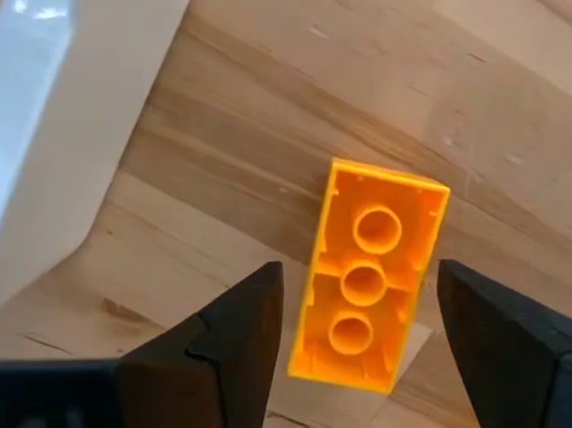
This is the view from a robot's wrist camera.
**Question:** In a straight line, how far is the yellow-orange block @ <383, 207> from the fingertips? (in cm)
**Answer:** 2.0 centimeters.

